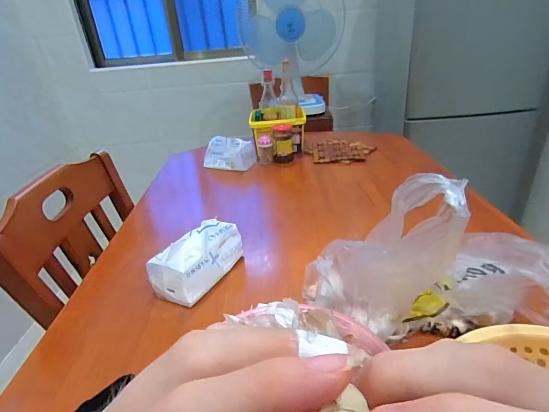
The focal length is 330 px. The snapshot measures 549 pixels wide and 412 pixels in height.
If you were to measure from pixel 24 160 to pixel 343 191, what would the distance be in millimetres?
1642

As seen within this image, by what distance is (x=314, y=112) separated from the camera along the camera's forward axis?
4.751 feet

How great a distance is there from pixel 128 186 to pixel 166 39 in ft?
2.94

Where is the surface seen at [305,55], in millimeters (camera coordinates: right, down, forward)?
(137, -671, 1487)

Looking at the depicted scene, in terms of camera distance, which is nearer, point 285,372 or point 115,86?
point 285,372

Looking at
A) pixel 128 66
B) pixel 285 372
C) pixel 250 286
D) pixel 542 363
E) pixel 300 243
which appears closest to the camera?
pixel 285 372

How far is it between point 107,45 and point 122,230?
63.87 inches

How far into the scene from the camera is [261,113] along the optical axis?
3.932 feet

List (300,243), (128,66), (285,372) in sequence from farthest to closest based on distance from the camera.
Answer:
(128,66), (300,243), (285,372)

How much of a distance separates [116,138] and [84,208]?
136.7 cm

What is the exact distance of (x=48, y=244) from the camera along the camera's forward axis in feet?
2.08

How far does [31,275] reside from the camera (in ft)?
1.82

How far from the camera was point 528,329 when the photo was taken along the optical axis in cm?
33.9

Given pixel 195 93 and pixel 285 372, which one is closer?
pixel 285 372

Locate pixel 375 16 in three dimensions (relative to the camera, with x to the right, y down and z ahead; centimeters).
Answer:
(51.0, -95.8, 168.4)

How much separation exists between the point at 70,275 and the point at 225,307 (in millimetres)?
355

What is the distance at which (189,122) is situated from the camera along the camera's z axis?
212.1 cm

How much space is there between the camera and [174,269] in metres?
0.53

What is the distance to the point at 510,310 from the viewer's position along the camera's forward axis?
0.43 metres

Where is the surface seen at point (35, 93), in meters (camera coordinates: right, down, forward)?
(-1.219, -0.575, 1.696)

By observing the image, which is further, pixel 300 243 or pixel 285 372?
pixel 300 243

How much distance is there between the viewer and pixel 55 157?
1806 millimetres

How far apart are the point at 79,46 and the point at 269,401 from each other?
2227 mm
